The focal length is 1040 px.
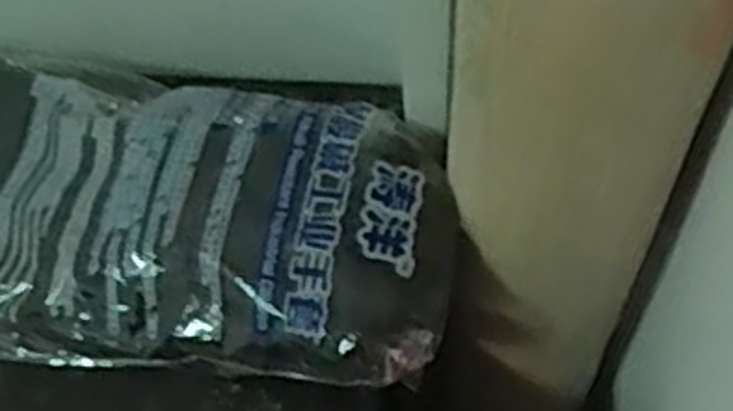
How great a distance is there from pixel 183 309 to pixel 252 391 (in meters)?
0.058

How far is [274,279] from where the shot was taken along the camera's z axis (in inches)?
18.99

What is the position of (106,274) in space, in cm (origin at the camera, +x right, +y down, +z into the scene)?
(-12.7, 3.4, 51.0)

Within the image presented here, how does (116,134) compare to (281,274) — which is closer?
(281,274)

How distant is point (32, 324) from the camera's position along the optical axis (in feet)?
1.717

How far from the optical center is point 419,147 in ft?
1.748

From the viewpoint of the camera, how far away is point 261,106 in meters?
0.533

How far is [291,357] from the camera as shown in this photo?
485 millimetres

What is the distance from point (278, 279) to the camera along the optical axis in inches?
18.99

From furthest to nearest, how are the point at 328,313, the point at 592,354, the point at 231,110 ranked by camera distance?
1. the point at 592,354
2. the point at 231,110
3. the point at 328,313

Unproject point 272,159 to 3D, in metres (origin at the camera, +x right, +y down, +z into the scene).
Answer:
(-0.046, -0.022, 0.512)

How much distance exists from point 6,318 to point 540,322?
278 mm

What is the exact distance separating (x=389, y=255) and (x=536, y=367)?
0.166 metres

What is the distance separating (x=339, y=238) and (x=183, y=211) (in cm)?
8.0

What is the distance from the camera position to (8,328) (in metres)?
0.524

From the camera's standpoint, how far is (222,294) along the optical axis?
0.497 meters

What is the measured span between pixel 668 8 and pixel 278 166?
0.219m

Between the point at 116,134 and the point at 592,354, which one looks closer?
the point at 116,134

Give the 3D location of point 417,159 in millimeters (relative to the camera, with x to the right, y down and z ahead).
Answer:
(26, -23, 526)

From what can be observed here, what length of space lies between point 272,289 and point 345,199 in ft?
0.178

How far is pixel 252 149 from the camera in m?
0.516

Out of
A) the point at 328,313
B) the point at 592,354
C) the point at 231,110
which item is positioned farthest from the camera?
the point at 592,354

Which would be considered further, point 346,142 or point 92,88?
point 92,88
